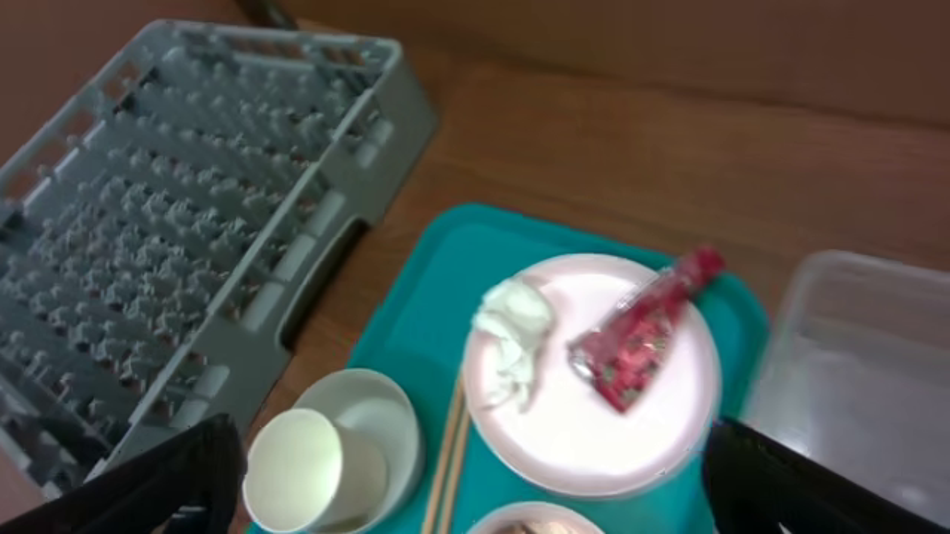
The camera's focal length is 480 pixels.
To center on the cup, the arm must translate left.
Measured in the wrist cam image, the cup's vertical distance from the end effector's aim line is 18.5 centimeters down.
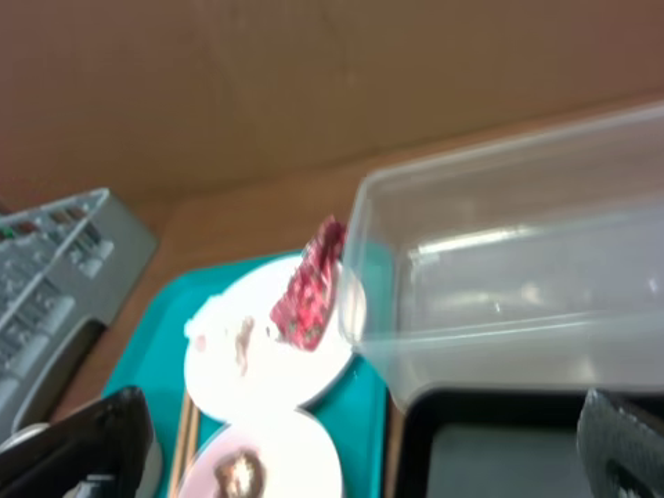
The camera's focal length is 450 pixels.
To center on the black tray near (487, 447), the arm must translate right.
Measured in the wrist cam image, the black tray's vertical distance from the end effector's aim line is 18.0 centimeters down.
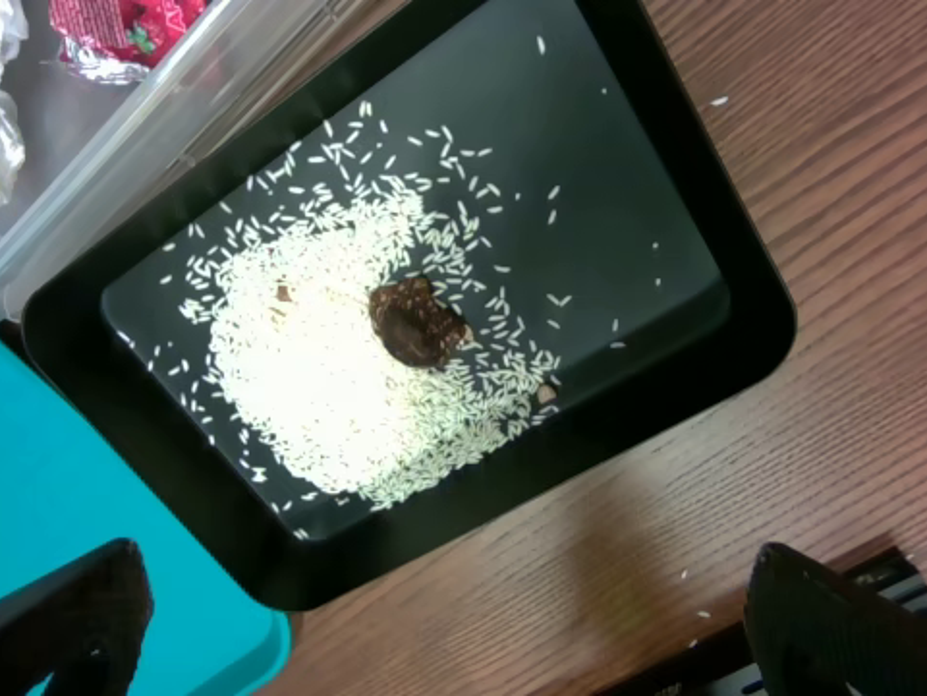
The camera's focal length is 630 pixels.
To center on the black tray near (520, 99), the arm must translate right.
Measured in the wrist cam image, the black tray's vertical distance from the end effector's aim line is 5.7 centimeters up.
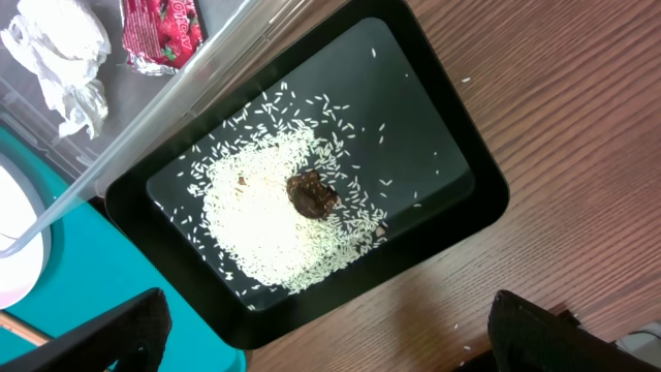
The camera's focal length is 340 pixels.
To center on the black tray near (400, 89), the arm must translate right.
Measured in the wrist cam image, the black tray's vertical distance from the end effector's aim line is 3.1 centimeters up.
